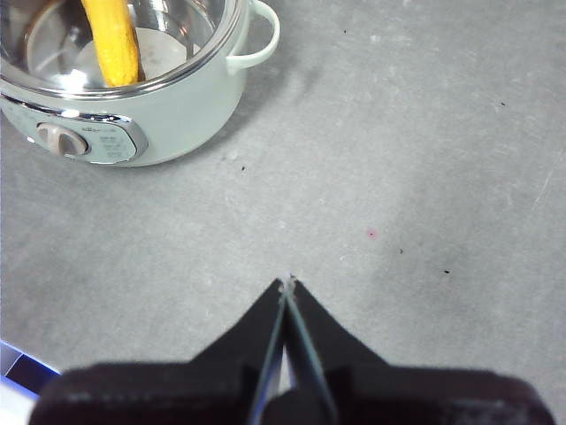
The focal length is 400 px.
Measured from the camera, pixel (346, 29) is 53 centimetres away.
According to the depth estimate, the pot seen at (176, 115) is 35 centimetres from the camera.
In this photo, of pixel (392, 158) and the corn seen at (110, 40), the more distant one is pixel (392, 158).
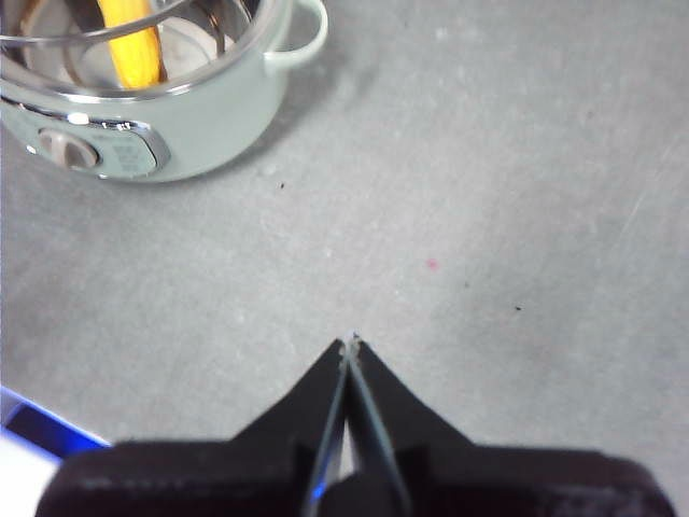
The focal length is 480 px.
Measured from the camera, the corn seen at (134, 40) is 37 centimetres away.
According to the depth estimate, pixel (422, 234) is 46 centimetres from the camera.
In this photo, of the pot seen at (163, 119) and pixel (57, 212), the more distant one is pixel (57, 212).
